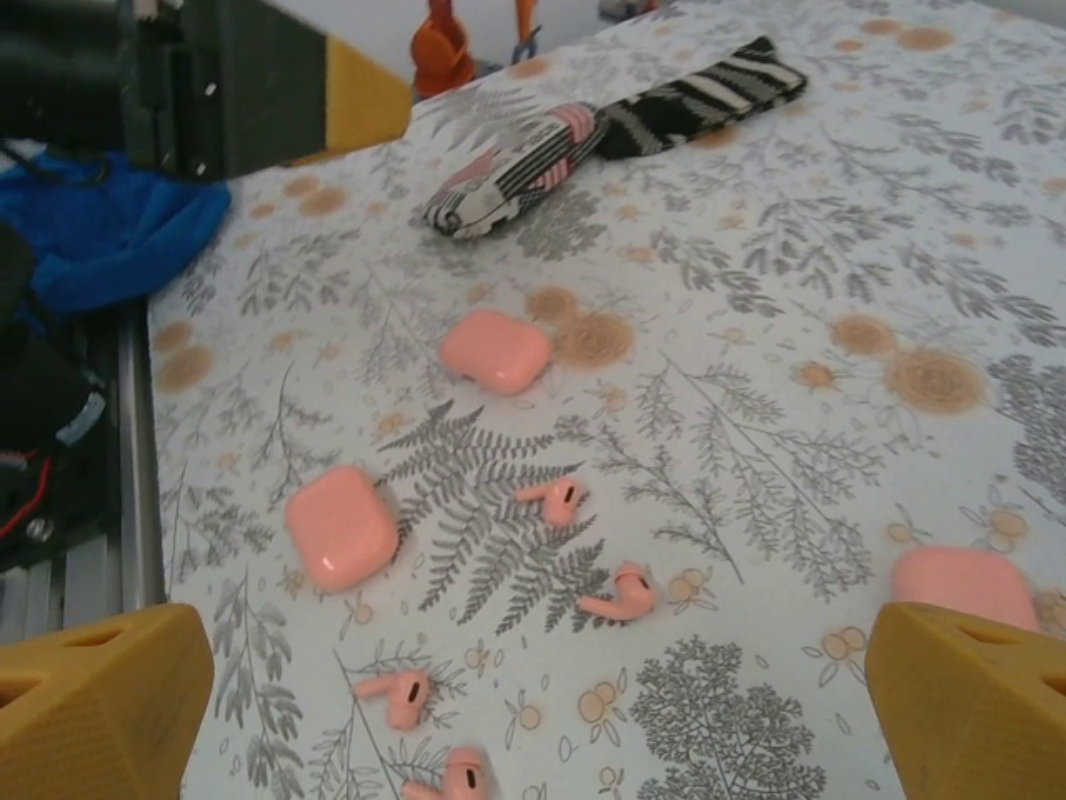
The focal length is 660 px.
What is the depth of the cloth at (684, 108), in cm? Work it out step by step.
Actual size: about 15.9 cm
Opposite edges: (598, 145), (785, 65)
Size in pixels = sqrt((785 - 598)^2 + (145 - 65)^2) = 203 px
Distance = focal length * actual size / size in pixels = 660 * 15.9 / 203 = 51.7 cm
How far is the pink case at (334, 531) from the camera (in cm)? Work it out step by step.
Actual size: about 4.4 cm
Opposite edges: (299, 552), (384, 503)
Size in pixels = sqrt((384 - 299)^2 + (552 - 503)^2) = 98 px
Distance = focal length * actual size / size in pixels = 660 * 4.4 / 98 = 29.6 cm
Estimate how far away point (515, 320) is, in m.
0.371
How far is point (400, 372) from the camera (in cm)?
38.9
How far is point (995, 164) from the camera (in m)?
0.409
